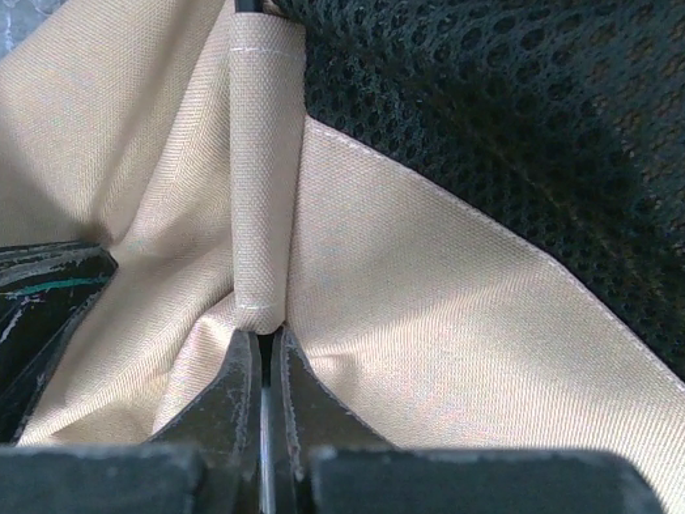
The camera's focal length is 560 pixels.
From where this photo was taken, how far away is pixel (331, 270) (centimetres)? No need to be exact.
16 cm
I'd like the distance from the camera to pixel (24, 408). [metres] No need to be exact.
0.16 m
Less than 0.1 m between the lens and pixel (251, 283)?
No
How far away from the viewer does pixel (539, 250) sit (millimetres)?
143 mm
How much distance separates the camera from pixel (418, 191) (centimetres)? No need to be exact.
15 cm
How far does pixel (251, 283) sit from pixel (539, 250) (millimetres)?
71 mm
